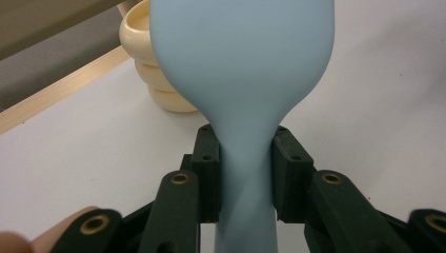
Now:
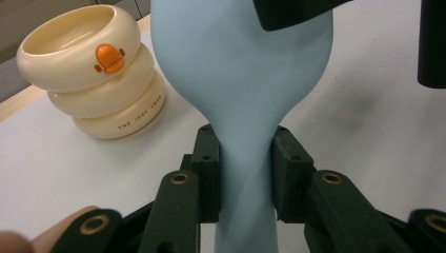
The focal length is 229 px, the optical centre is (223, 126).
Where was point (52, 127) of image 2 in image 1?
[124, 97]
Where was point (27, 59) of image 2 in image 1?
[132, 33]
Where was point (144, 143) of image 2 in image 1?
hidden
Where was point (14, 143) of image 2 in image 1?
[92, 108]
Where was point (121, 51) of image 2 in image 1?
hidden
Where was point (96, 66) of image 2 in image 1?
hidden
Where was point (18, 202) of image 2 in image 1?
[103, 158]
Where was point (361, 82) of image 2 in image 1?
[428, 81]
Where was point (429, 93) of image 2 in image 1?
out of view
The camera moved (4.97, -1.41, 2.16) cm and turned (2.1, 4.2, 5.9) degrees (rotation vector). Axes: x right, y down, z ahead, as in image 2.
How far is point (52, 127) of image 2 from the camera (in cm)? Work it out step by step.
In image 1: (124, 97)
Lens distortion: small
Corrected for the turn = (124, 97) rotated by (-2.1, -4.2, -5.9) degrees = (102, 116)
Disparity in x = 102 − 52 = 50 px
Pixels from centre = 102 − 223 = -121 px
Depth = (focal length × move right − pixels from centre × move ahead) ÷ disparity = (229 × 4.97 − (-121) × 2.16) ÷ 50 = (1138.13 − (-261.36)) ÷ 50 = 1399.49 ÷ 50 = 28.0 cm
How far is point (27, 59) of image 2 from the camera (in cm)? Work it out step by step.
In image 1: (132, 33)
Lens distortion: small
Corrected for the turn = (132, 33) rotated by (-2.1, -4.2, -5.9) degrees = (104, 51)
Disparity in x = 104 − 27 = 77 px
Pixels from centre = 104 − 223 = -119 px
Depth = (focal length × move right − pixels from centre × move ahead) ÷ disparity = (229 × 4.97 − (-119) × 2.16) ÷ 77 = (1138.13 − (-257.04)) ÷ 77 = 1395.17 ÷ 77 = 18.1 cm
